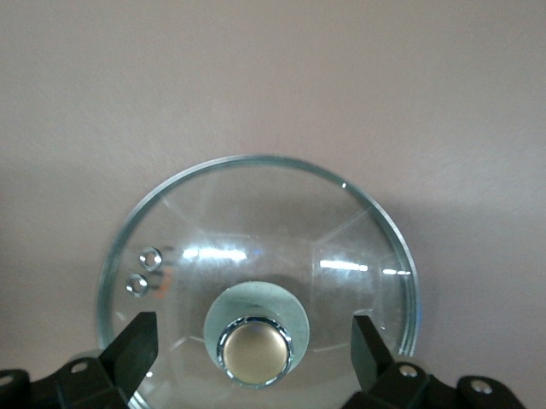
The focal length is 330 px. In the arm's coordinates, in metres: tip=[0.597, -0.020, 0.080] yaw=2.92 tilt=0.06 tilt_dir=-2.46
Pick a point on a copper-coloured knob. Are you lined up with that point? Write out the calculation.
Copper-coloured knob: at (254, 350)
Going straight down, the gripper lands at: (257, 299)
Error right in the picture ≈ -0.002 m
Error up in the picture ≈ -0.023 m
Picture right, in the arm's axes = (cos(yaw), sin(yaw)) = (cos(2.92), sin(2.92)) = (-0.976, 0.220)
Picture up, in the arm's axes = (-sin(yaw), cos(yaw)) = (-0.220, -0.976)
Move = error right × picture right + error up × picture up = -0.002 × (-0.976, 0.220) + (-0.023) × (-0.220, -0.976) = (0.007, 0.022) m
New position = tip + move = (0.597, -0.020) + (0.007, 0.022) = (0.604, 0.002) m
Distance to move = √(0.007² + 0.022²) = 0.023 m
Lined up (within 0.02 m)? 0.023 ≥ 0.02, so no
